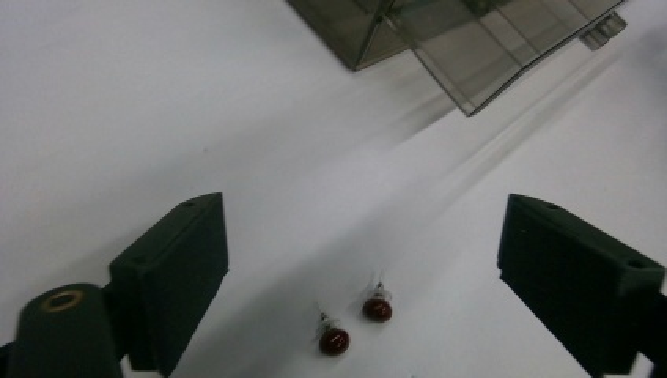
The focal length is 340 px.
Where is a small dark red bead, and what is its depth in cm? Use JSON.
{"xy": [334, 340], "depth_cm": 13.0}
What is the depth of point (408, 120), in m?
0.193
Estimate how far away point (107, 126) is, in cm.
14.5
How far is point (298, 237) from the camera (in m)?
0.149
